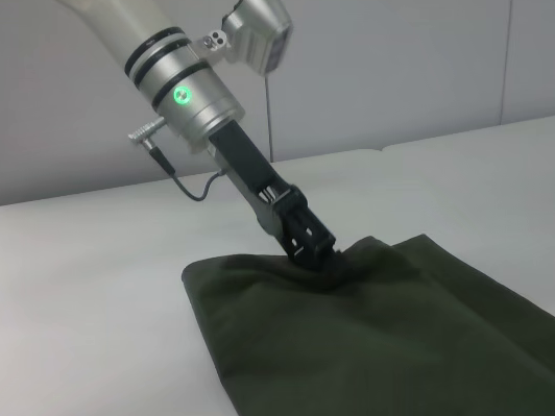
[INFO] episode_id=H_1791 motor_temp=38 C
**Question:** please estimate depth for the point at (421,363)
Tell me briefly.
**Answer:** I'd say 44.8 cm.

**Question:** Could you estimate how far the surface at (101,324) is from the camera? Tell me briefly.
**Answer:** That's 52.8 cm.

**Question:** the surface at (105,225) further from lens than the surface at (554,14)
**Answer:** no

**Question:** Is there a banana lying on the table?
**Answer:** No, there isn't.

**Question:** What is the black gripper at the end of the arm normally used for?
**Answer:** Grasping and holding objects.

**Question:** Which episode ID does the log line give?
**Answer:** The episode ID is H_1791.

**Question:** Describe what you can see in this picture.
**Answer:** A silver and black robot arm reaches down to a dark green piece of fabric on a white surface.

